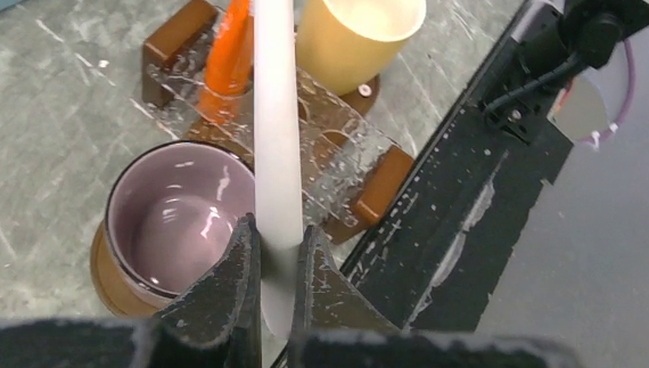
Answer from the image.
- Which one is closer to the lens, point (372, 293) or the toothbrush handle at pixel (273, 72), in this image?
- Depth-wise, of point (372, 293) and the toothbrush handle at pixel (273, 72), the nearer is the toothbrush handle at pixel (273, 72).
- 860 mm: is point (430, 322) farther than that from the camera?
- no
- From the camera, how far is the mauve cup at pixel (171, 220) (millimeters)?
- The distance between the lens and the mauve cup at pixel (171, 220) is 335 mm.
